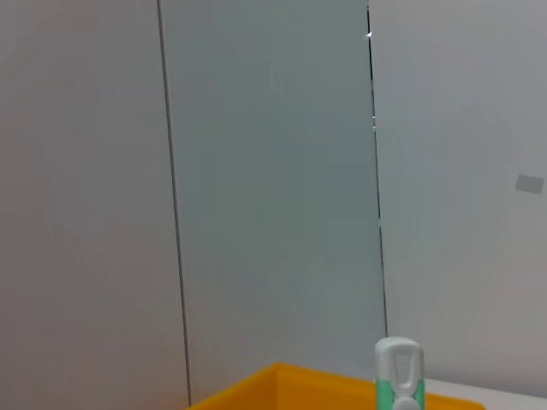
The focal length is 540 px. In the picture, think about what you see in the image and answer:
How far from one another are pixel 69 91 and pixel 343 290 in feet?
1.466

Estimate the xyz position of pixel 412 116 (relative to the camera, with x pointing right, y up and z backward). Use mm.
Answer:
(196, 125, -768)

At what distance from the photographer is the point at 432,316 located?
777mm

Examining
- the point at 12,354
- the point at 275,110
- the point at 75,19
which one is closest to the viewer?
the point at 12,354

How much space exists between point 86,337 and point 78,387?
0.115 ft

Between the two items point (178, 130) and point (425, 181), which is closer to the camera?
point (178, 130)

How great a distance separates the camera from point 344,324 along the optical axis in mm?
710

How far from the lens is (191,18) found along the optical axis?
0.495 metres

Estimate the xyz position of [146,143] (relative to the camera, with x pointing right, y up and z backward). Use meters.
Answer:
(-0.105, 0.051, -0.445)

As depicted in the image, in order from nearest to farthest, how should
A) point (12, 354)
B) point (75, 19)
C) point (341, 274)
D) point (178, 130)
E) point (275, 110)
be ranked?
point (12, 354)
point (75, 19)
point (178, 130)
point (275, 110)
point (341, 274)

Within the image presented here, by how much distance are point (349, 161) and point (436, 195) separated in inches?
5.27

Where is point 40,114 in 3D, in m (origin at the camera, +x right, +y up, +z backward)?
(-0.160, 0.063, -0.370)

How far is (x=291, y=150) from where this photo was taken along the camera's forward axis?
2.032 ft

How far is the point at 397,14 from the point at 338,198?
283mm

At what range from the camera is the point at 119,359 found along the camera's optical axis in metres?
0.414

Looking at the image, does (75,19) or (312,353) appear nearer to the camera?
(75,19)

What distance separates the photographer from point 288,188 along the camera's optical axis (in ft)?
1.999

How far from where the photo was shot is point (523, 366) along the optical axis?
2.363ft

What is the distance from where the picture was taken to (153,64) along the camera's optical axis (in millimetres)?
456

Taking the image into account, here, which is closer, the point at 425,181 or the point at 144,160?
the point at 144,160

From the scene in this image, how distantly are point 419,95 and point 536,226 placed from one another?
0.232 meters

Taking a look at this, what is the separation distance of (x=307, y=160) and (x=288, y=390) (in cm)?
27.5

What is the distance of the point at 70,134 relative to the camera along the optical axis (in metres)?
0.388
